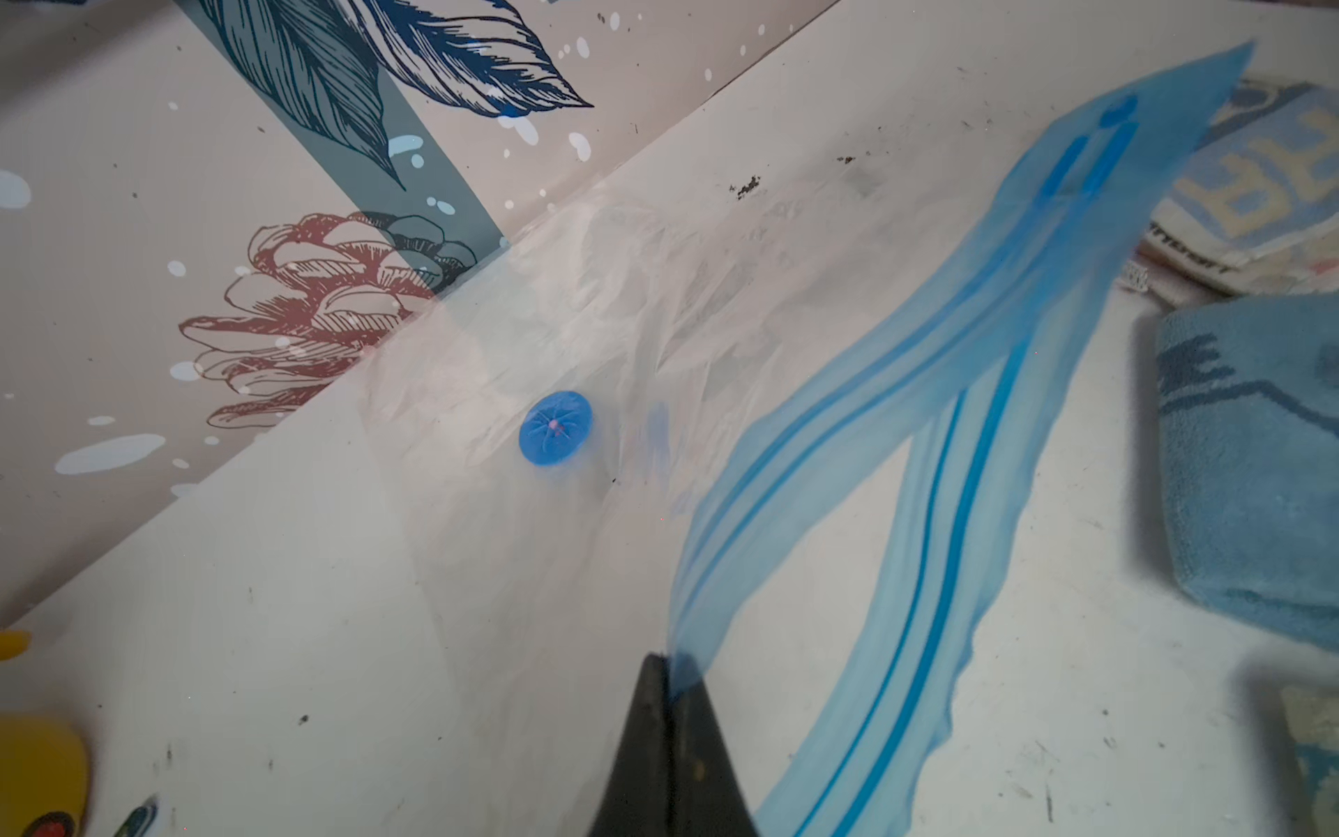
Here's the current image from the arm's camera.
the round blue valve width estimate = 0.06 m
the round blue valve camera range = 0.33 m
